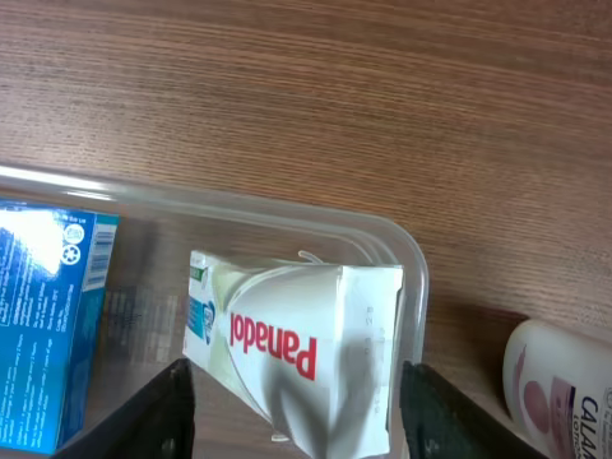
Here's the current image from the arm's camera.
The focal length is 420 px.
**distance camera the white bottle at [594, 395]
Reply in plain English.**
The white bottle at [594, 395] has a depth from the camera of 14.1cm.

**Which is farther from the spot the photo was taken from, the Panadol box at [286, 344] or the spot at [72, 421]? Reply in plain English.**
Of the pair the Panadol box at [286, 344] and the spot at [72, 421], the one farther out is the spot at [72, 421].

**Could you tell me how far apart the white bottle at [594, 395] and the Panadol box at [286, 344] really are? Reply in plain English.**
The distance separating the white bottle at [594, 395] and the Panadol box at [286, 344] is roughly 11.1cm.

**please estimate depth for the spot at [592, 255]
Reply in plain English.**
The distance between the lens and the spot at [592, 255] is 21.8cm.

